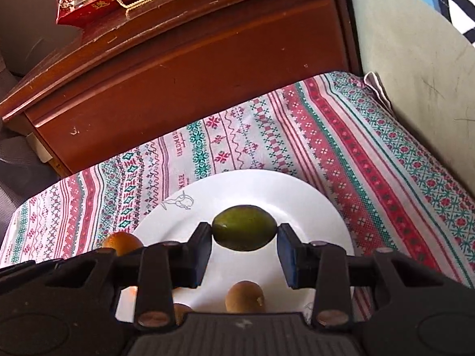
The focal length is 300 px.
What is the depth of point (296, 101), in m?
0.352
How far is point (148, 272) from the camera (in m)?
0.075
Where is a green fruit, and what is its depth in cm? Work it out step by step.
Pixel: (243, 227)
Edge pixels: (244, 205), (244, 251)
Size in pixels = 251 - 205 = 46 px
Actual size ≈ 2.2 cm
Depth = focal length · actual size / size in pixels = 300 · 2.2 / 46 = 14.3 cm
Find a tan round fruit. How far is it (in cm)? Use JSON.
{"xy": [245, 297], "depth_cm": 18.2}
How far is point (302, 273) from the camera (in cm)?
9.4
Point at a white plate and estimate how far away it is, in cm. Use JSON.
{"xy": [293, 201], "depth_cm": 24.5}
